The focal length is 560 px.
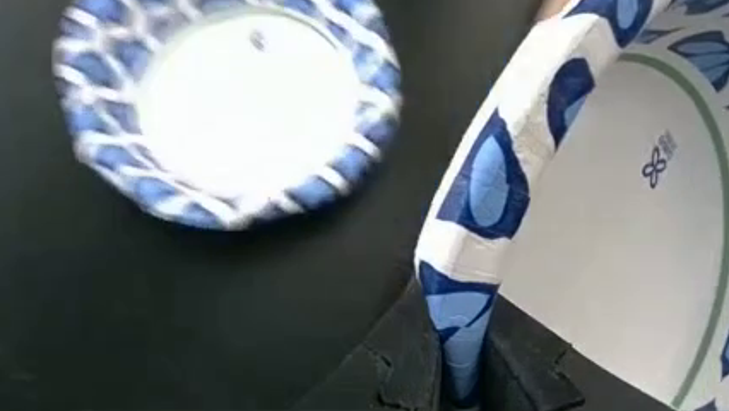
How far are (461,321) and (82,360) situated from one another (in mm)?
283

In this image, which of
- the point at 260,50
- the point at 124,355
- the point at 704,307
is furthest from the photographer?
the point at 260,50

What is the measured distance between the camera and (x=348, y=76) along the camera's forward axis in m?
0.352

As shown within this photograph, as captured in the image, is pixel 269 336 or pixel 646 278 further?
pixel 269 336

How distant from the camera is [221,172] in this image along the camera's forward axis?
0.329 metres

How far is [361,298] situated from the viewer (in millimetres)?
326

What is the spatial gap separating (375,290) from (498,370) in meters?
0.259

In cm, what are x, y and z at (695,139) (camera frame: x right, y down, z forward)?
(9.4, -1.9, 15.0)

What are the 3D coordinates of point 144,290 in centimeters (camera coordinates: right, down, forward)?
(-12.1, 4.7, 31.5)

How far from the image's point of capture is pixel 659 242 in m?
0.153

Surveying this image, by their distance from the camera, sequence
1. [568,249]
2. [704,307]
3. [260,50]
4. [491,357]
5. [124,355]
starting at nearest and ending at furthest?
[491,357], [568,249], [704,307], [124,355], [260,50]

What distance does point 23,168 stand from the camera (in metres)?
0.326

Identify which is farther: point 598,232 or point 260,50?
point 260,50

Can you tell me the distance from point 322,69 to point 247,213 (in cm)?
12.1

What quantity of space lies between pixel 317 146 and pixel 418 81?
0.086 meters

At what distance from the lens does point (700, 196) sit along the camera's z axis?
0.155m

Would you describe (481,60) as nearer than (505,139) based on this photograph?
No

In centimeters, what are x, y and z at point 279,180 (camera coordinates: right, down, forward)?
(-4.8, -1.4, 32.6)

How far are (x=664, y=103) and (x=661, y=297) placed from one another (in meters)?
0.056

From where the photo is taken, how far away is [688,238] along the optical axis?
0.156 meters

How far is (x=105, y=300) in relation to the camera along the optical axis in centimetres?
31.1

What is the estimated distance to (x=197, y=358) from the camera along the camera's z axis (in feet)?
1.010

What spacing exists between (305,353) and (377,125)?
13.4cm
